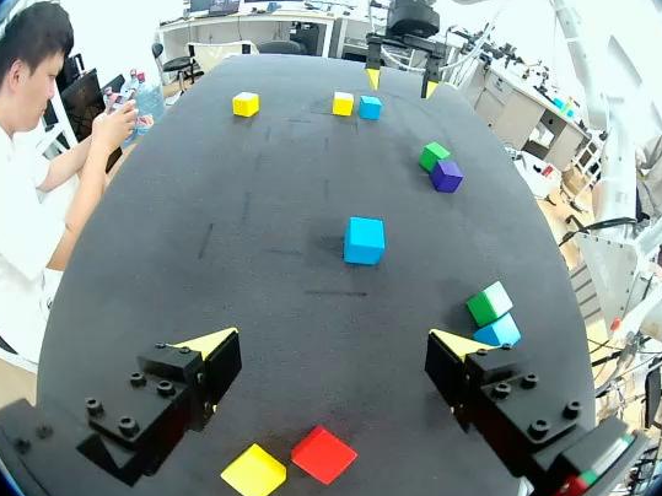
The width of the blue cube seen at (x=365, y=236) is 0.034 m.
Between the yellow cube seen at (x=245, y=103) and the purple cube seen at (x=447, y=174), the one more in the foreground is the purple cube.
